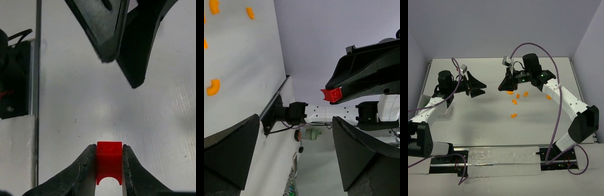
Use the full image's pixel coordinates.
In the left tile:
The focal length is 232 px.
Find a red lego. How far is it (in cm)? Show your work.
Location: (109, 162)
Edges: (96, 163), (122, 163)
Size in the image = 122 - 96 = 26 px
Physical size: about 1.2 cm
Depth = focal length * physical size / size in the image = 232 * 1.2 / 26 = 10.7 cm
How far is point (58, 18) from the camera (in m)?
0.587
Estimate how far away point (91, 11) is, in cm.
16.6
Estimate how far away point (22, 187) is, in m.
0.445
